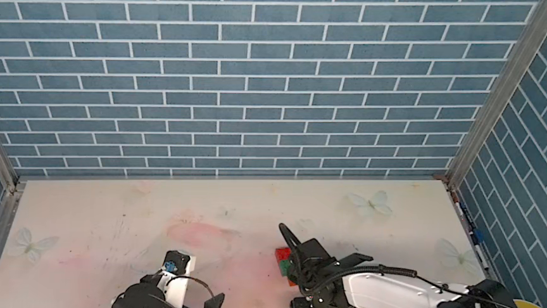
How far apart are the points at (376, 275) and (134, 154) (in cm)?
75.3
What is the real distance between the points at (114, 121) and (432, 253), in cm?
82.1
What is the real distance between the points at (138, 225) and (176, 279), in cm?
47.0
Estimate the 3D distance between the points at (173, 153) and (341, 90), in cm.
44.1
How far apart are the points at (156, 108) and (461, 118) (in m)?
0.74
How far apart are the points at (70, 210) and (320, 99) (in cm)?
67.1
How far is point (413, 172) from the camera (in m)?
1.27
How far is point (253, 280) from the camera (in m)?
1.05
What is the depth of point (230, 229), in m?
1.14
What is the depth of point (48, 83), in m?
1.05
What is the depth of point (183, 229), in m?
1.14
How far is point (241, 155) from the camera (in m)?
1.22
